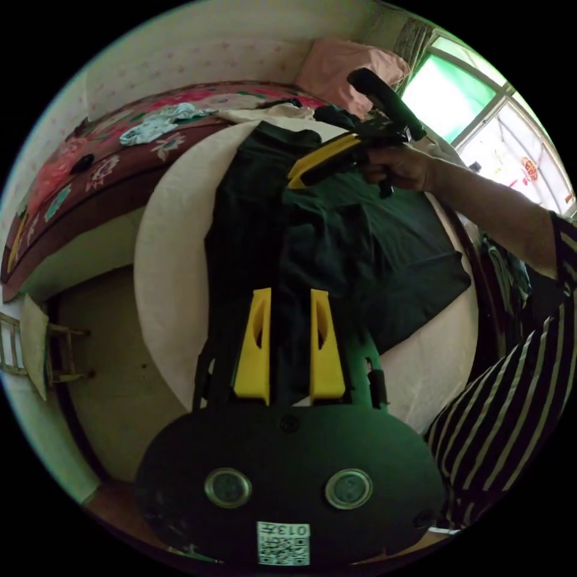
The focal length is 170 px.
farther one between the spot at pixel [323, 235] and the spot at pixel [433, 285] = the spot at pixel [433, 285]
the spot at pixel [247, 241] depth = 213mm
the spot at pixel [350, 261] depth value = 250mm
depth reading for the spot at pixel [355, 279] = 242mm
